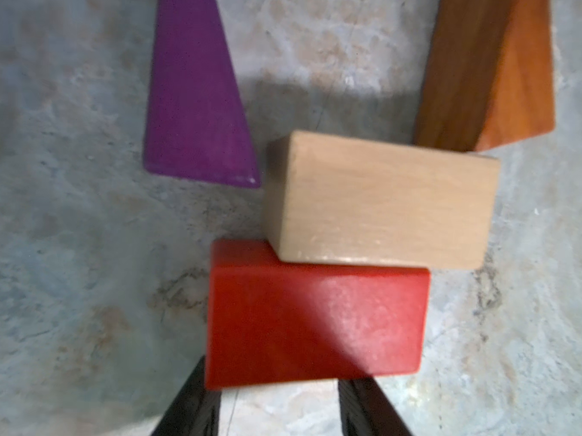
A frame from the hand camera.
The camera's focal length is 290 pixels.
Input: Assuming x increases rightward, does the purple wedge at column 191, row 98 have a smaller x-coordinate than the image's centre pixel?
Output: Yes.
Input: Would pushing the brown wedge at column 495, row 53 toward the gripper mean moving it rightward in the camera's view?
Output: No.
Input: If the gripper drifted off the brown wedge at column 495, row 53 and ended up over the purple wedge at column 191, row 98, which way did it drift, right or left?
Output: Left.
